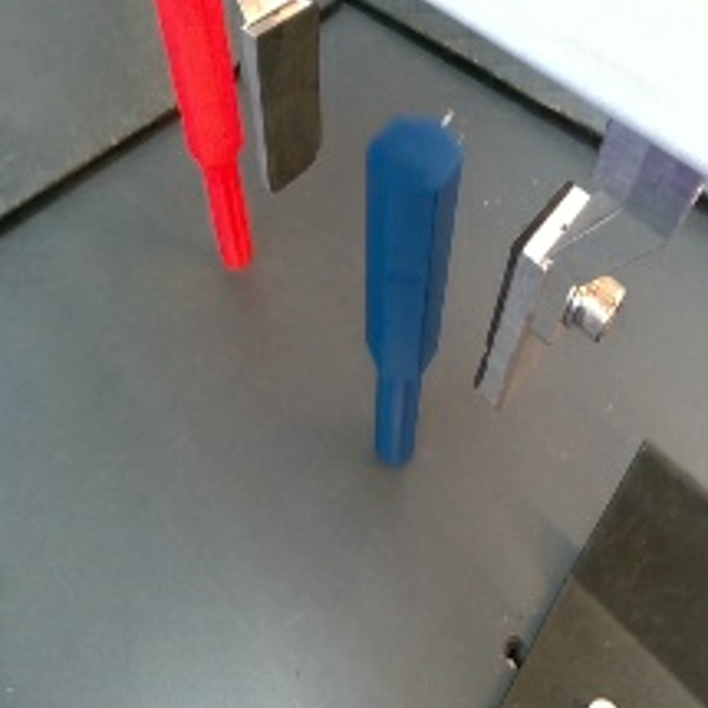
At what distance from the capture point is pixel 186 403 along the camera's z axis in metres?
0.21

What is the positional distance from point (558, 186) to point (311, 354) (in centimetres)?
15.1

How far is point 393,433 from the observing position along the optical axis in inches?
7.06

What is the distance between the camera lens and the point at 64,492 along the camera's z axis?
0.623 feet

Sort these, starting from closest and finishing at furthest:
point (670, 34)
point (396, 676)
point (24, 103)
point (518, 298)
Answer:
point (670, 34) < point (518, 298) < point (396, 676) < point (24, 103)

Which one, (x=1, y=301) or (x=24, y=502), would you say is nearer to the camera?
(x=24, y=502)

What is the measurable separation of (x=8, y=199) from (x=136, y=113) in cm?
7.4

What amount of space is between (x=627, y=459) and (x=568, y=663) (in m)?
0.07

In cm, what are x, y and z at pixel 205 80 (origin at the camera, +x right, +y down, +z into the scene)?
(-5.4, -7.4, 18.6)

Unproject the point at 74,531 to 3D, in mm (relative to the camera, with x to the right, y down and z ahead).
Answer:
(-100, 48, 182)

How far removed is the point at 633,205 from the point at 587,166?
21.3 cm

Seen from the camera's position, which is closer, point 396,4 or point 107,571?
point 107,571

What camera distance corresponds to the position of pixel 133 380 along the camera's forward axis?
214mm

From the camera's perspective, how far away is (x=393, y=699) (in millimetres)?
156

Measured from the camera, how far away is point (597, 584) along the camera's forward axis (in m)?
0.16

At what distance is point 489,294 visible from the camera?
0.772 ft

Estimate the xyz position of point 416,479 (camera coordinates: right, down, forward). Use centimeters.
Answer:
(2.3, 3.5, 19.2)

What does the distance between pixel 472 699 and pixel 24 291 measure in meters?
0.23

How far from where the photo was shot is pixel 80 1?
27.0 cm

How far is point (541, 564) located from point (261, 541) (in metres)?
0.10

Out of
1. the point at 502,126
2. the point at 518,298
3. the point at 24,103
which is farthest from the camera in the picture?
the point at 502,126

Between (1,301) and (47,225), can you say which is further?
(47,225)

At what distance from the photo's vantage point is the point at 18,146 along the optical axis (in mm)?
256
